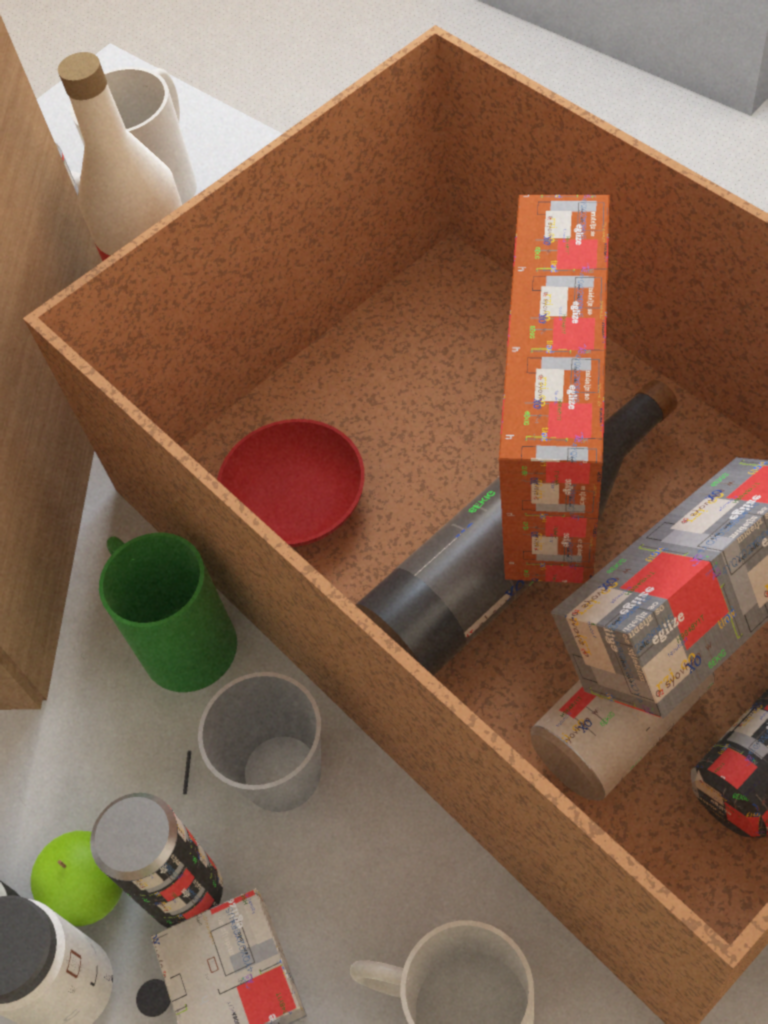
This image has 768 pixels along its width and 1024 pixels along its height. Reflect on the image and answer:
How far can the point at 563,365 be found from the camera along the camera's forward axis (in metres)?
0.744

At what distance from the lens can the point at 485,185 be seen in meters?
1.034

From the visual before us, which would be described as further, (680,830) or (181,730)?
(181,730)

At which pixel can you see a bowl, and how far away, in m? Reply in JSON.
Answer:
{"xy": [296, 478], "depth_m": 0.997}

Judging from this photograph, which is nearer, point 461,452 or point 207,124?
point 461,452

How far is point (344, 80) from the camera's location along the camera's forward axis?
8.246 feet

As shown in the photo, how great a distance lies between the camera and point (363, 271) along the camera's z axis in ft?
3.503

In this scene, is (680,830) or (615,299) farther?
(615,299)

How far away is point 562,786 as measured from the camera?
842mm

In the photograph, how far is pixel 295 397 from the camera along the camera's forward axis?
1.047 metres

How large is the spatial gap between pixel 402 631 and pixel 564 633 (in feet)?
0.394

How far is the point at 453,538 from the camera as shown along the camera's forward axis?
0.870 m

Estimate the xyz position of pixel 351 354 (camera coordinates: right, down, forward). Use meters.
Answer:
(-0.029, -0.139, 1.066)

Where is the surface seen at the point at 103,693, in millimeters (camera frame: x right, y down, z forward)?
(-213, 138, 920)

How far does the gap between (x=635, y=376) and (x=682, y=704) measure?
318 mm

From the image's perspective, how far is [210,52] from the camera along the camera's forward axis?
2.608 metres

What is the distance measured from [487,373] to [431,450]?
0.300 ft

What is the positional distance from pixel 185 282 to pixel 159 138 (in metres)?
0.267
